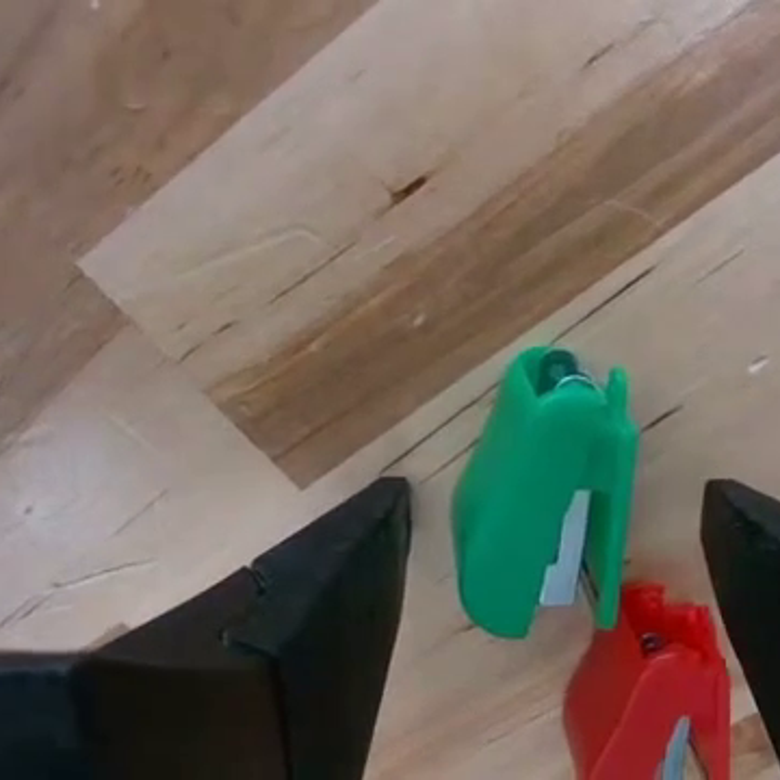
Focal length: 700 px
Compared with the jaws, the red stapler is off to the right.
